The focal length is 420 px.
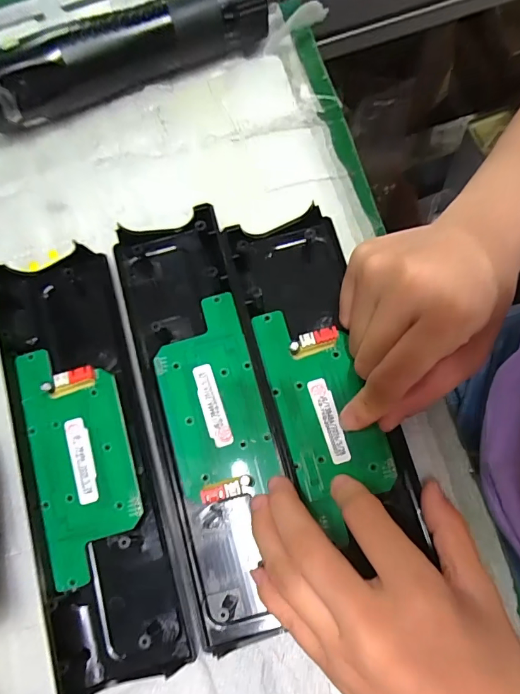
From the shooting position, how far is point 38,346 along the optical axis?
277 millimetres

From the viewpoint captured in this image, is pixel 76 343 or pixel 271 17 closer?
pixel 76 343

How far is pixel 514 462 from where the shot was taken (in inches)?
12.98

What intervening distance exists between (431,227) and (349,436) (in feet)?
0.38

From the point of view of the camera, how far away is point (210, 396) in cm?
24.3

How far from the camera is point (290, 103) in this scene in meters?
0.33

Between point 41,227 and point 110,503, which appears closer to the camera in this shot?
point 110,503

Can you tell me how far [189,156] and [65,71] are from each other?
0.284 feet

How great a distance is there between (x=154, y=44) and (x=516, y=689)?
40.6 cm

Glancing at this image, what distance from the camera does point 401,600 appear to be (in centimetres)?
13.5

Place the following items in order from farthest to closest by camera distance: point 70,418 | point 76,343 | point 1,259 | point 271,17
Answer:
point 271,17 → point 1,259 → point 76,343 → point 70,418

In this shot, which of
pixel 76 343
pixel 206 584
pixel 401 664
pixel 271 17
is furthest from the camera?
pixel 271 17

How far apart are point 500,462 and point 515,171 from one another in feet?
0.76

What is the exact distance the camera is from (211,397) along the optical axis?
24.3cm

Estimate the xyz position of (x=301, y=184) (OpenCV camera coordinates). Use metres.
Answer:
(0.031, -0.096, 0.308)

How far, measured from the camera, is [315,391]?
23.5 centimetres

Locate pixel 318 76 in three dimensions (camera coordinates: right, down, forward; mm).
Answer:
(45, -173, 341)

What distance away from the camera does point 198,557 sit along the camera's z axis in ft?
0.70

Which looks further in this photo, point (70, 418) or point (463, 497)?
point (70, 418)

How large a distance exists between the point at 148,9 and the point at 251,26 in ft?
0.21

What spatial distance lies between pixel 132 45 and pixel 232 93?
6.5cm

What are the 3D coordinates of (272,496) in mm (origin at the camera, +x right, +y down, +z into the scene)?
(7, 75, 190)

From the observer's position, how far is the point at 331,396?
0.23m
